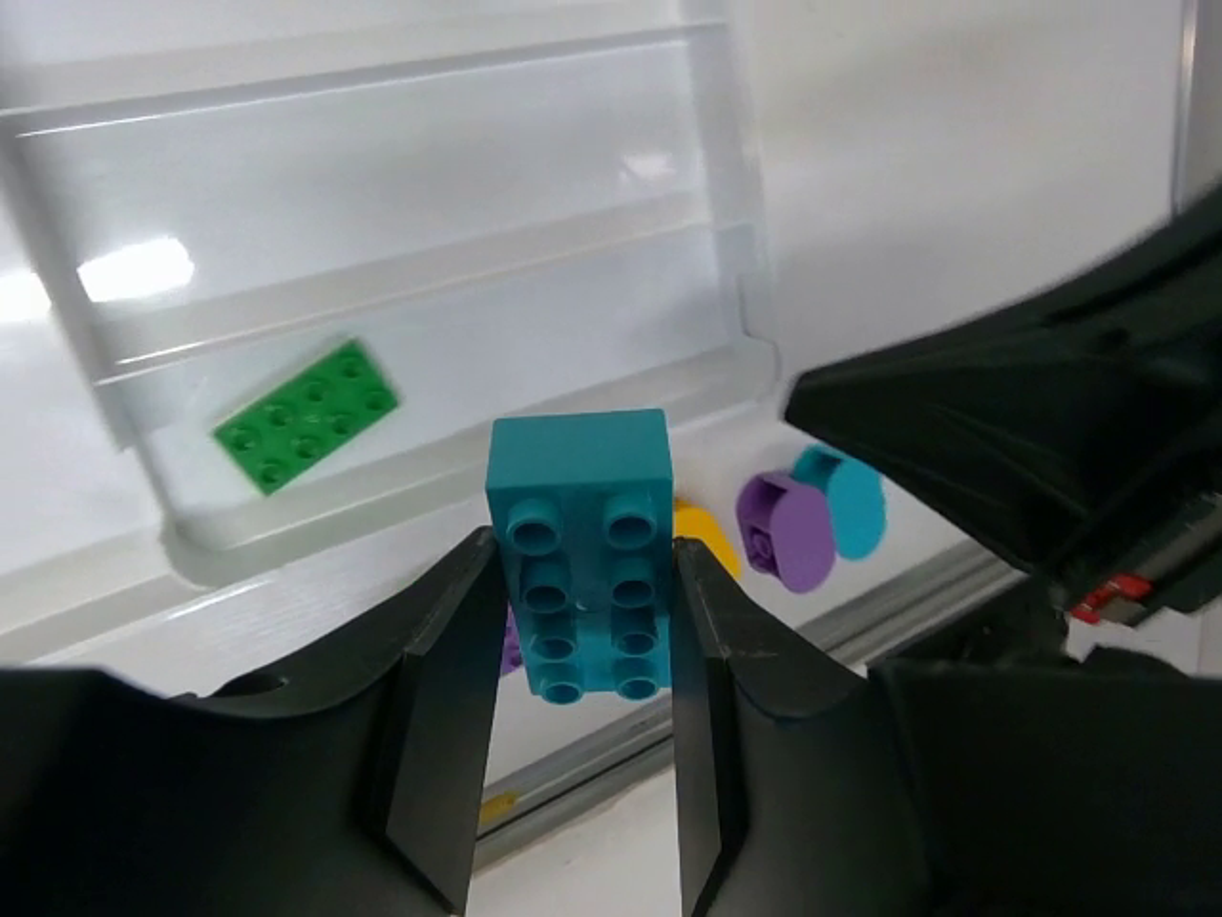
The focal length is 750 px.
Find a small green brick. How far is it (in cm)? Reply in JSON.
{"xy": [281, 434], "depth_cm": 28.5}
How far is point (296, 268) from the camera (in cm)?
28.3
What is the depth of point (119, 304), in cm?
26.1
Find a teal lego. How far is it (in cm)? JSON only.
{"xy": [579, 488], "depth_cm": 12.6}
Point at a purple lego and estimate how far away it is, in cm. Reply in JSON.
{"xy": [783, 514], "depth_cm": 39.0}
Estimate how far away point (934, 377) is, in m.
0.184
